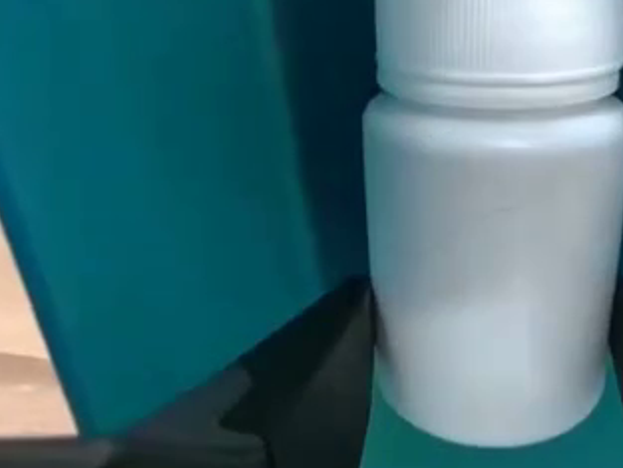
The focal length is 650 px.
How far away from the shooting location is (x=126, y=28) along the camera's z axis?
0.393ft

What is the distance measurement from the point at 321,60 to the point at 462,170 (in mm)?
47

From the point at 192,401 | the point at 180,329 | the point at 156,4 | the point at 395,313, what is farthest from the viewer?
the point at 180,329

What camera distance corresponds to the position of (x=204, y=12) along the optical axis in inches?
4.55

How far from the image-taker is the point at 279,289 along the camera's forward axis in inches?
5.40

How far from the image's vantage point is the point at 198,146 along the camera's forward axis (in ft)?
0.417

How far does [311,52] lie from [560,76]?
0.054m

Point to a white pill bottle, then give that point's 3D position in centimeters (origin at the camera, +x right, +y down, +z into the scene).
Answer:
(494, 208), at (2.3, -0.3, 7.7)

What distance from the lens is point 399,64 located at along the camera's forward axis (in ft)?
0.260

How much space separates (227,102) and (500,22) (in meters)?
0.064

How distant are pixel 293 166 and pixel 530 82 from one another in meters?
0.061

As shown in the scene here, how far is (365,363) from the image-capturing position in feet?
0.304

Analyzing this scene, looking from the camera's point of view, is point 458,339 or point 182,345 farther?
point 182,345

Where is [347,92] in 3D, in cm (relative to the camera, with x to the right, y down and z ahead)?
(0.7, -2.5, 11.6)

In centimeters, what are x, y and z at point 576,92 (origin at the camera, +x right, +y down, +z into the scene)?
(3.1, -1.7, 7.2)

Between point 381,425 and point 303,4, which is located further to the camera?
point 381,425

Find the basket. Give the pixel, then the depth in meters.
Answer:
(152, 188), 0.133 meters

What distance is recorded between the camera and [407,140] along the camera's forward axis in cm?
7.9

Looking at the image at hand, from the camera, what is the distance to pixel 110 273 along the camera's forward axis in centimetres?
14.3
